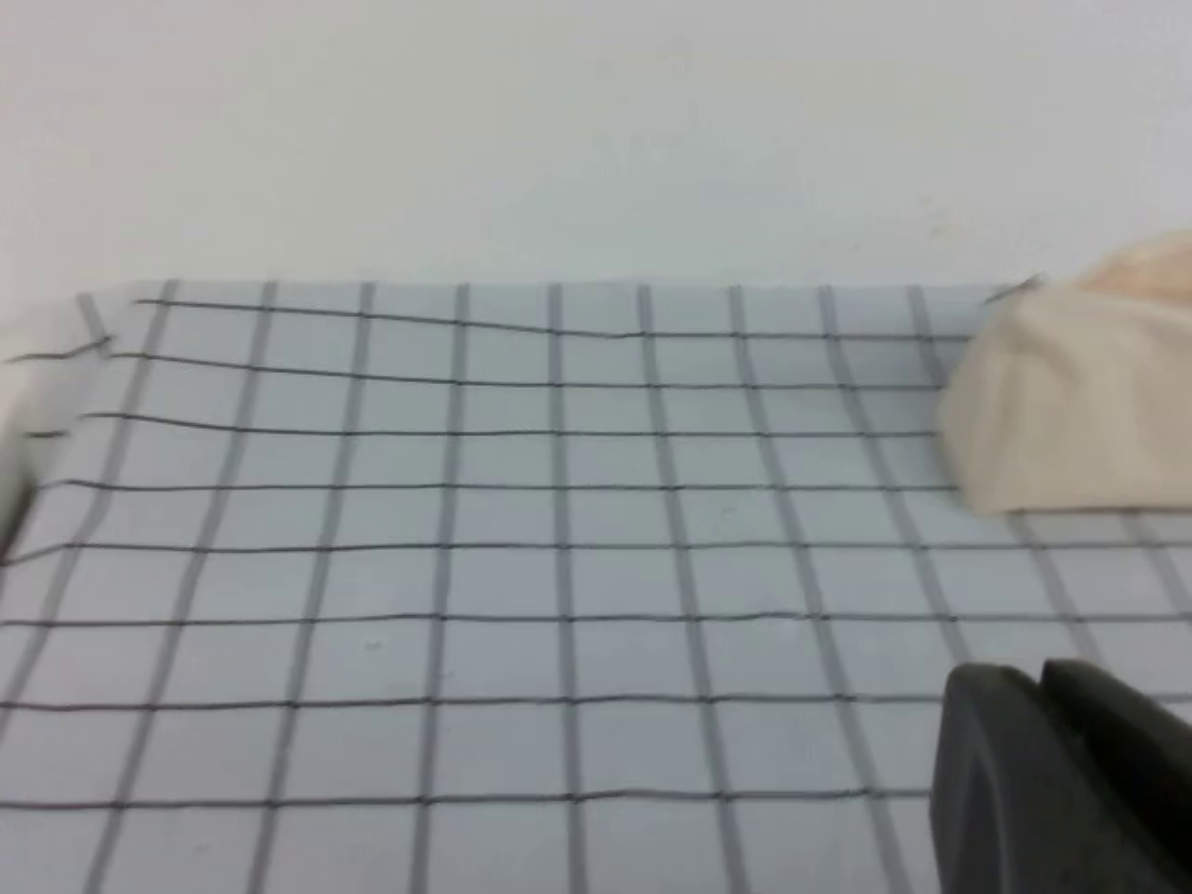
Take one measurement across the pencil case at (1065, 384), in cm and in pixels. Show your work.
Real span ~ 9.2 cm
Opposite edges: (1065, 282), (1065, 509)
Apparent span = 509 - 282 = 227 px
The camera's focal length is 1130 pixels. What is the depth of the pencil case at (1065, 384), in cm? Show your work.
Distance = focal length * real span / apparent span = 1130 * 9.2 / 227 = 45.8 cm
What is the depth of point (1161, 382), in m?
0.41
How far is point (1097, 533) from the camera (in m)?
0.47
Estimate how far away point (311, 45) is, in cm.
50.3
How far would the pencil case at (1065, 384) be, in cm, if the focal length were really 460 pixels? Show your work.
Distance = focal length * real span / apparent span = 460 * 9.2 / 227 = 18.6 cm
